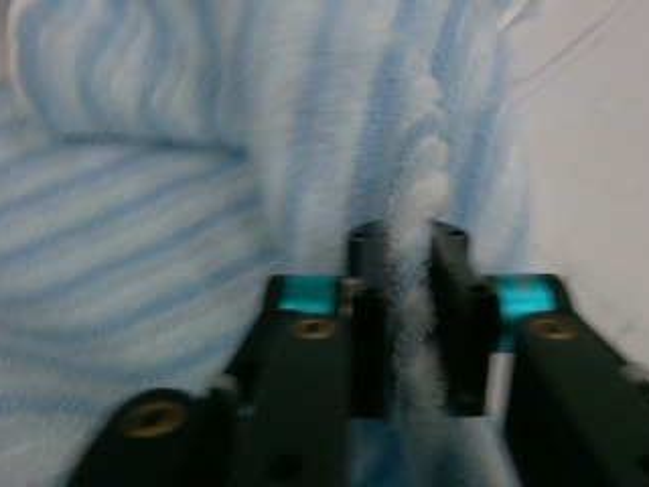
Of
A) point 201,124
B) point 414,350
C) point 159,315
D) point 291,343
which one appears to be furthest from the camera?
point 201,124

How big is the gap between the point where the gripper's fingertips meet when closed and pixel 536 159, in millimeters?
67

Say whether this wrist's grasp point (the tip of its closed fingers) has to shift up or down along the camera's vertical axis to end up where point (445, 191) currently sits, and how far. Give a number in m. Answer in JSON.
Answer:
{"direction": "up", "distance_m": 0.019}

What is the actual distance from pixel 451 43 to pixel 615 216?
7.1cm

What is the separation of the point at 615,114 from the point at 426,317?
0.11 metres

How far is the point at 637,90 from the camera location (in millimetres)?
146

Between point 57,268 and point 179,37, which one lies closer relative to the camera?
point 57,268

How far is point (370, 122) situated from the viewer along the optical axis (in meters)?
0.12

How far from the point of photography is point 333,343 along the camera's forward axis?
0.210 ft

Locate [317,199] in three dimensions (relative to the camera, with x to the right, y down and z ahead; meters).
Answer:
(-0.002, -0.011, 0.113)

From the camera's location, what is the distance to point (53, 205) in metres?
0.14

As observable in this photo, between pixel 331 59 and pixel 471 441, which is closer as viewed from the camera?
pixel 471 441

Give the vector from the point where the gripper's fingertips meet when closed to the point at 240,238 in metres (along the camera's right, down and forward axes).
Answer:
(-0.041, -0.008, 0.013)

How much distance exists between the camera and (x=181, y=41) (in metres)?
0.17

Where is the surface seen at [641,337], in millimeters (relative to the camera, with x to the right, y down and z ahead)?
(84, 25, 110)

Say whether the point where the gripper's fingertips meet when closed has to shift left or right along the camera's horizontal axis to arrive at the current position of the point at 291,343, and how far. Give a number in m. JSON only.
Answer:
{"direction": "left", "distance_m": 0.022}

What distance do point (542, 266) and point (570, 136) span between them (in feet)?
0.18

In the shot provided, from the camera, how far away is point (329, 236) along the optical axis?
10.8 centimetres

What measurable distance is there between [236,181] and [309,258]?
47 millimetres

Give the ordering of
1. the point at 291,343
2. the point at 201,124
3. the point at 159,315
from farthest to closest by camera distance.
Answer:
the point at 201,124, the point at 159,315, the point at 291,343

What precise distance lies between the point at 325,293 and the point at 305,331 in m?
0.01

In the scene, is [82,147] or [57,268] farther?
[82,147]

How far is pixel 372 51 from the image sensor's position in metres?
0.12

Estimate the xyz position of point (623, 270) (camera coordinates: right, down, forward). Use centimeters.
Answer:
(8.5, 0.8, 11.8)

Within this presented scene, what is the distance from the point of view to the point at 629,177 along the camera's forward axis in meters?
0.13

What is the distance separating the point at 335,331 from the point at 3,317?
0.09 m

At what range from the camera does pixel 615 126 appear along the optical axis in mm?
140
